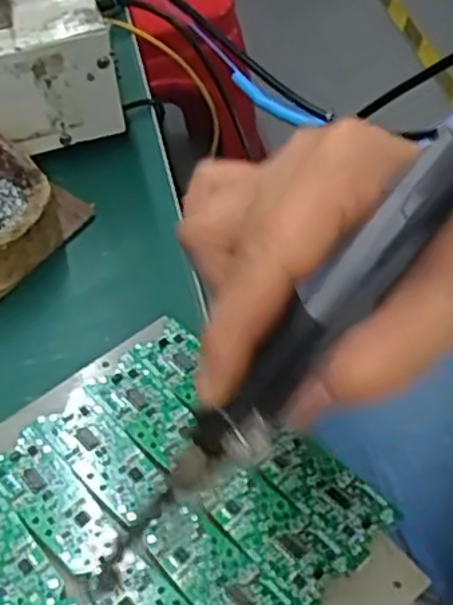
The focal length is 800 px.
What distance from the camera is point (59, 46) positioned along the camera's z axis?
380 mm

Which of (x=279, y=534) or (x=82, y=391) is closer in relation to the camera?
(x=279, y=534)

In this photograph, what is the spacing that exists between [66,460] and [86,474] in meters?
0.010

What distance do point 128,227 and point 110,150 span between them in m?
0.056

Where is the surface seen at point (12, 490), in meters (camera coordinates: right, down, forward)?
(-0.082, 0.072, 0.308)

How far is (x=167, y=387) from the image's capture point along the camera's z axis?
1.098 ft

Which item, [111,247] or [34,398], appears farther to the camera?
[111,247]

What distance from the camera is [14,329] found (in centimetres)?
36.4

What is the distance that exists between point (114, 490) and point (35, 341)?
0.286ft

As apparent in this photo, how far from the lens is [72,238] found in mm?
396

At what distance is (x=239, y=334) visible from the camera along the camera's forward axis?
22.7cm

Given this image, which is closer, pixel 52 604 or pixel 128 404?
pixel 52 604

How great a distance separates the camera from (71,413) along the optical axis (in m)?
0.326

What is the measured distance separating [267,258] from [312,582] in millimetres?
125

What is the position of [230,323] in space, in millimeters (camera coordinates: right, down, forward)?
(1, 6, 227)

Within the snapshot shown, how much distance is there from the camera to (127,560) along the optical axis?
292mm

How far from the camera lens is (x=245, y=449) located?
0.223 metres

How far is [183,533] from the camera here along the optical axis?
29.8 cm

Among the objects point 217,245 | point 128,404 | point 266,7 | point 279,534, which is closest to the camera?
point 217,245

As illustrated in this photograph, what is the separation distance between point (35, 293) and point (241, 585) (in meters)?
0.170

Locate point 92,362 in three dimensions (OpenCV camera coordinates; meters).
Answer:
(-0.059, 0.026, 0.352)

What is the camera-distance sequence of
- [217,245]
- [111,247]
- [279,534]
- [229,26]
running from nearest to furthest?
[217,245], [279,534], [111,247], [229,26]

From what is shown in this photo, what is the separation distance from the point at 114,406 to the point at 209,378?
0.354 feet
